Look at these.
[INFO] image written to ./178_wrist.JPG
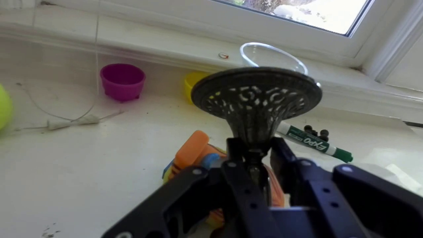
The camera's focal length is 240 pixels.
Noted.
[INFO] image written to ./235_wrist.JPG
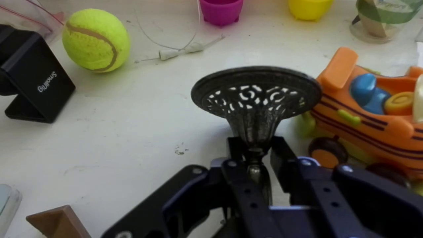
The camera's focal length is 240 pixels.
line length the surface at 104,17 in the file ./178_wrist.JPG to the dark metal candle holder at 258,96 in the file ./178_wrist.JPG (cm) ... 35.8
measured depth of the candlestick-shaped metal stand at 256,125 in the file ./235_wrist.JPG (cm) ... 14.9
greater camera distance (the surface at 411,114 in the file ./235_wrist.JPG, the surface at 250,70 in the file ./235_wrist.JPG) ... surface at 411,114 in the file ./235_wrist.JPG
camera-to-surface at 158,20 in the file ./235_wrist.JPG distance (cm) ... 33.9
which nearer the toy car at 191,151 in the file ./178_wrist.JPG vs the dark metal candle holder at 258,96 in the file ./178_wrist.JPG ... dark metal candle holder
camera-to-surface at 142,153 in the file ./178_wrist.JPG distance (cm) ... 28.4
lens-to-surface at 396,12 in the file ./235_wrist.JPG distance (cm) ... 26.7
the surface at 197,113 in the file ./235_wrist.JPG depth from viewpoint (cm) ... 23.8
